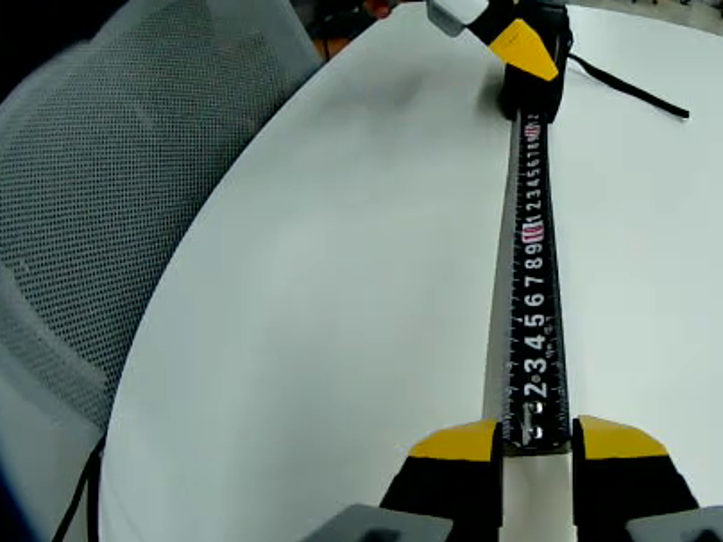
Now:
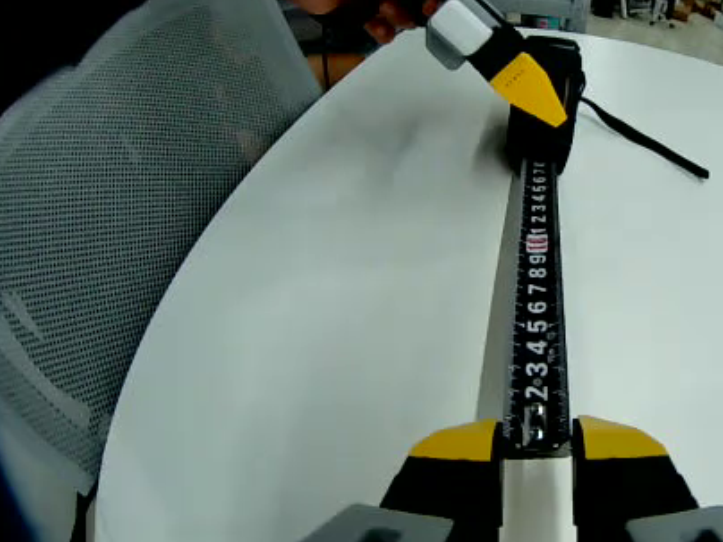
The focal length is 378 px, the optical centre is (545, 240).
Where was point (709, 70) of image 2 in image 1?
[691, 35]
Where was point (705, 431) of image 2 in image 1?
[708, 341]
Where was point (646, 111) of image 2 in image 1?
[632, 69]
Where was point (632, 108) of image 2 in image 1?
[618, 64]
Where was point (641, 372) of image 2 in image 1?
[642, 286]
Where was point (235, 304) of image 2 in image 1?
[247, 252]
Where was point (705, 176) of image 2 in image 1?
[687, 115]
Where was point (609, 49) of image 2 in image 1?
[595, 16]
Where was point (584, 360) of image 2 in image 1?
[587, 275]
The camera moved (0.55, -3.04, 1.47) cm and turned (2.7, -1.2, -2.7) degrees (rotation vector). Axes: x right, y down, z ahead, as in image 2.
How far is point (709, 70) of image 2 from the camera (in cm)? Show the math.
Same point in image 1: (691, 35)
Lens distortion: too large to triangulate
Depth by eye ≈ 53.6 cm
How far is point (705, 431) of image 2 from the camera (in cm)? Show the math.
Same point in image 1: (708, 341)
Lens distortion: too large to triangulate
Depth by eye ≈ 15.7 cm
